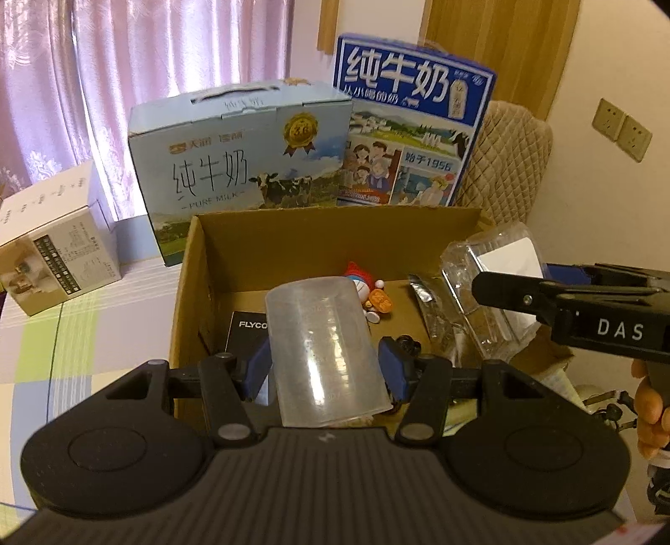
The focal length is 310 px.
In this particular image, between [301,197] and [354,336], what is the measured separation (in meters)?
0.330

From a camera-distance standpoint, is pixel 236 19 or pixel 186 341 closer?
pixel 186 341

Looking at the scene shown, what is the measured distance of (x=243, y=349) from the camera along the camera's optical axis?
0.944 ft

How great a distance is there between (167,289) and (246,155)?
0.202m

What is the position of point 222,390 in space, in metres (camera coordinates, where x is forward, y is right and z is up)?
(0.078, -0.029, -0.034)

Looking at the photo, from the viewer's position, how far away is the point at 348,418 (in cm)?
12.0

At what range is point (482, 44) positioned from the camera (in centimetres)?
43.8

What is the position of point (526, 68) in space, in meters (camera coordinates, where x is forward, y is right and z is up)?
(0.503, 0.466, 0.461)

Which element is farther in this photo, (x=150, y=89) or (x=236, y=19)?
(x=150, y=89)

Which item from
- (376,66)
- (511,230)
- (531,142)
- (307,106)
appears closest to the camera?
(511,230)

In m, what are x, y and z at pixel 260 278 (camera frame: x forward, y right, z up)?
(0.371, -0.080, -0.014)

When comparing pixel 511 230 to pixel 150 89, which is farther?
pixel 150 89

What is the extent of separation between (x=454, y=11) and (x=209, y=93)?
17.28 inches

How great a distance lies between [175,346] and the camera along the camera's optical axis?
7.71 inches

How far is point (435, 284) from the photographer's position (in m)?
0.381

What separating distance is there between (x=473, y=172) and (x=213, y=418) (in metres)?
0.683

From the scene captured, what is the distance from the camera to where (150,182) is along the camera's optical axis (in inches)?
11.94

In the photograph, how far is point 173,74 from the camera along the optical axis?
947mm

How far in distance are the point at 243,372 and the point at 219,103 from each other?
329 mm

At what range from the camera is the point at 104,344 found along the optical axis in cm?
30.7

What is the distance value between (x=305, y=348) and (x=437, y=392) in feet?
0.231

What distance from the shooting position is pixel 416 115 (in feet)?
1.321

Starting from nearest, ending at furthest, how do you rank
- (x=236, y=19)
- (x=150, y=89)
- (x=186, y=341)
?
(x=186, y=341) → (x=236, y=19) → (x=150, y=89)
